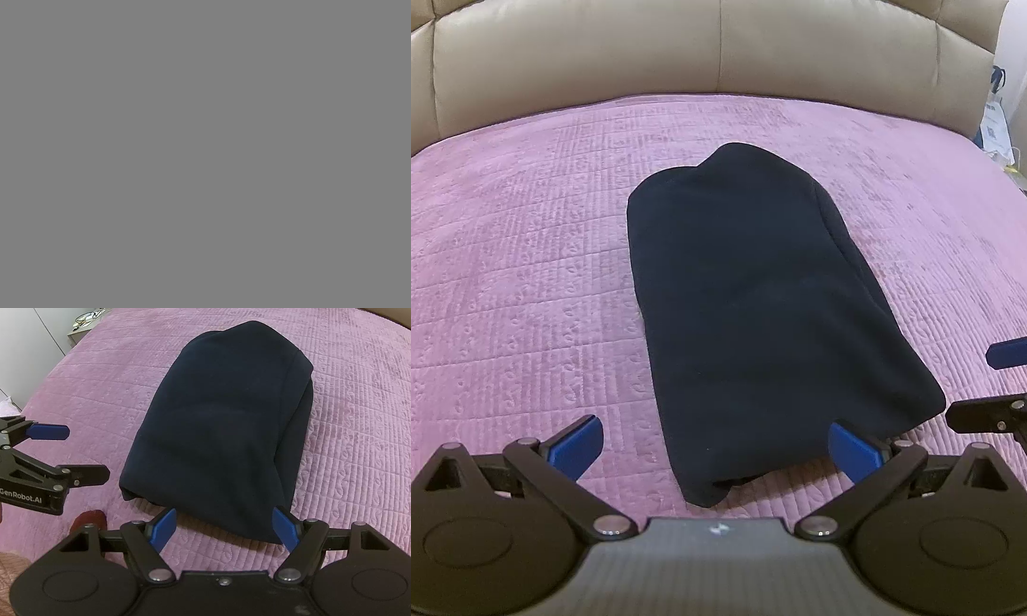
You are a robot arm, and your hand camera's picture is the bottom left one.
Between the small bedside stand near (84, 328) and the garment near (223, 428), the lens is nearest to the garment.
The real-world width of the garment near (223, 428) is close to 22.2 cm.
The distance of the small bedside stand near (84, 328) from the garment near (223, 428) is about 138.4 cm.
